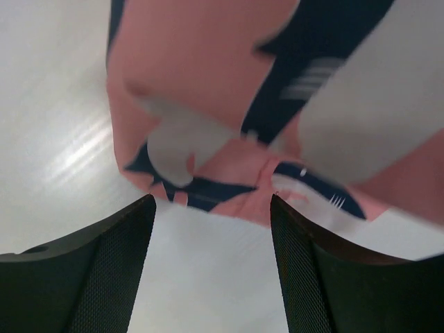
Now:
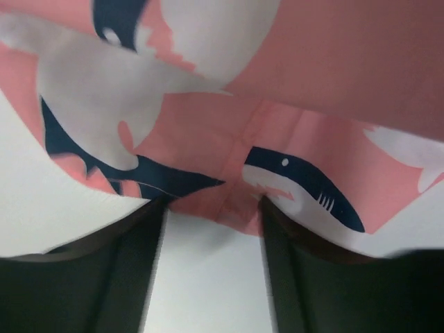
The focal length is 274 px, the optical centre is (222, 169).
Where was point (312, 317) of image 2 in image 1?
on the gripper
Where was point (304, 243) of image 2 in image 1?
on the gripper
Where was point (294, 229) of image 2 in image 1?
on the gripper
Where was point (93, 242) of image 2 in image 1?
on the gripper
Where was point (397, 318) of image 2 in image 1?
on the gripper
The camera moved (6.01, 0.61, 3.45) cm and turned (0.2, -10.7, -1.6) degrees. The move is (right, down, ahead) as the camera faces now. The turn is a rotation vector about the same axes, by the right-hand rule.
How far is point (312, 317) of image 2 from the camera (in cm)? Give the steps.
Match in image 1: it moves with the camera, so can't triangulate
Estimated depth ≈ 6.7 cm
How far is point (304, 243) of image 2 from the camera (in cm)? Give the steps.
Match in image 1: it moves with the camera, so can't triangulate
Estimated depth ≈ 8.3 cm
